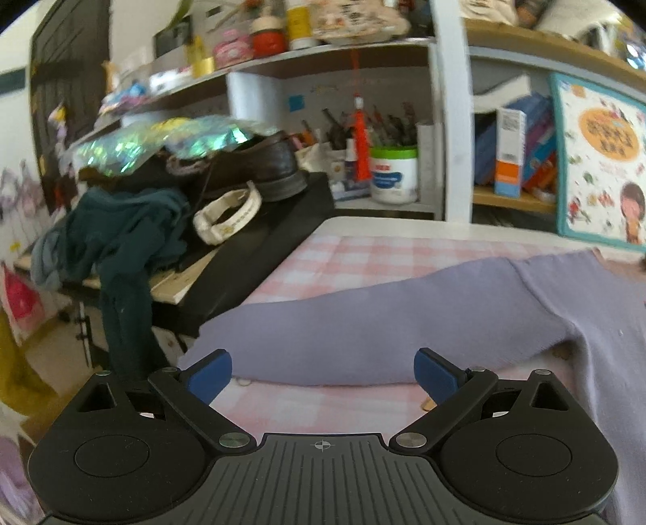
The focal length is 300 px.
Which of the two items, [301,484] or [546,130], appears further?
[546,130]

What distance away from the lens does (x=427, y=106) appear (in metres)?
0.58

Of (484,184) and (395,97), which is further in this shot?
(395,97)

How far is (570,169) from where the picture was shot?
33.5cm

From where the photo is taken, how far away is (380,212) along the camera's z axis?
20.36 inches

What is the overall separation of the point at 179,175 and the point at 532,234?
55.2 centimetres

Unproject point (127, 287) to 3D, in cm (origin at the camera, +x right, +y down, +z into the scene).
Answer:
(-19.5, 0.9, 25.4)

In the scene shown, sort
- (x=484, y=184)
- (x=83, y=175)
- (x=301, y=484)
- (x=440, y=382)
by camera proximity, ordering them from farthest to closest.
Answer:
(x=83, y=175) > (x=484, y=184) > (x=440, y=382) > (x=301, y=484)

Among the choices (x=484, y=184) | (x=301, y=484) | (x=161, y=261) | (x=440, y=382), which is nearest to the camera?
(x=301, y=484)

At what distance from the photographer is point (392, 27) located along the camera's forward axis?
0.32 m

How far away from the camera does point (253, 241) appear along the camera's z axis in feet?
1.10

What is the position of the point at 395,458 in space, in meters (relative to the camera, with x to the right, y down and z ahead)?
(0.015, 0.038, 0.054)

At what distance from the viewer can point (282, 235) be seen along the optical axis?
1.178 feet

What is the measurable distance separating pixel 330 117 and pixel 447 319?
1.677ft

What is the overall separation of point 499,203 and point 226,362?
1.526ft

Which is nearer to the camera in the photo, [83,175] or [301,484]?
[301,484]

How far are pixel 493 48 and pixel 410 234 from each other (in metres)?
0.41

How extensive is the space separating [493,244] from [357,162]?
25.1 centimetres

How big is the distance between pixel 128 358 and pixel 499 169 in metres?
0.56

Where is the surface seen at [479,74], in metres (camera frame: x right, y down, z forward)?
(0.344, -0.454, 0.491)

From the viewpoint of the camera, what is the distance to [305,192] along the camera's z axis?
424 millimetres

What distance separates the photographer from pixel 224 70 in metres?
0.48

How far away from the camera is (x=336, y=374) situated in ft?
0.63
